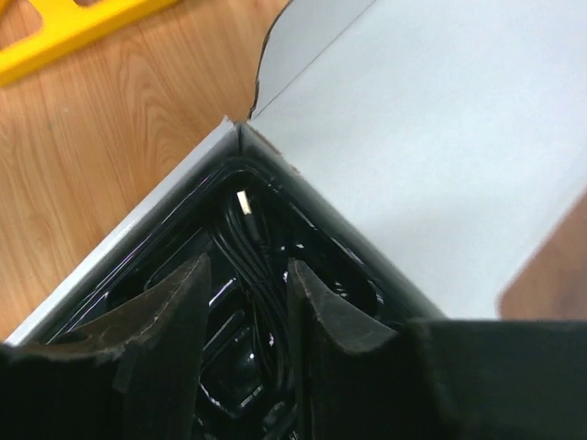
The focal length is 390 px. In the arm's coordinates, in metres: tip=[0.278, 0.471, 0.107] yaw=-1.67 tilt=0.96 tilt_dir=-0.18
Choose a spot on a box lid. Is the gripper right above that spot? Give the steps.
Box lid: pixel (448, 110)
Going straight down, the gripper lands at: (242, 261)
Gap right in the image ≈ 0.098 m
Gap up in the image ≈ 0.071 m
Image right, in the arm's axes = (cos(yaw), sin(yaw)) = (cos(-1.67), sin(-1.67)) = (-0.099, -0.995)
Image up, in the arm's axes = (-sin(yaw), cos(yaw)) = (0.995, -0.099)
Move = gap right × image right + gap up × image up = 0.098 × (-0.099, -0.995) + 0.071 × (0.995, -0.099) = (0.061, -0.105) m
Goal = tip + move = (0.278, 0.471) + (0.061, -0.105) = (0.339, 0.366) m
Distance to move = √(0.061² + (-0.105)²) = 0.121 m
Lined up (within 0.02 m)? 0.121 ≥ 0.02, so no
